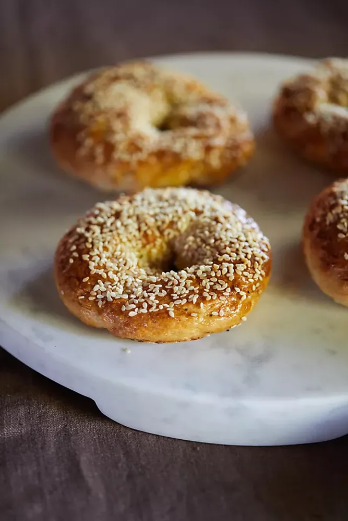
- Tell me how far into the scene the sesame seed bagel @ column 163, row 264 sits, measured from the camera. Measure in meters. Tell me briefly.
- Depth: 0.432 m.
